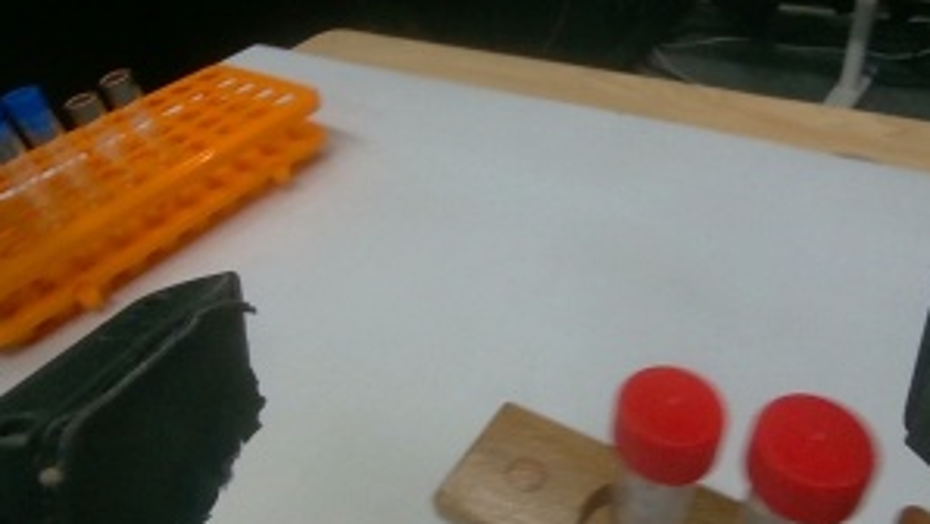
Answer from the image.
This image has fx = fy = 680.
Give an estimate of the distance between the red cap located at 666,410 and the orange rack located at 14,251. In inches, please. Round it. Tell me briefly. Roughly 14 inches in a straight line.
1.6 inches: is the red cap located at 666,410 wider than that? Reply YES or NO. NO
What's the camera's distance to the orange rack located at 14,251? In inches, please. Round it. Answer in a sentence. It's 14 inches away.
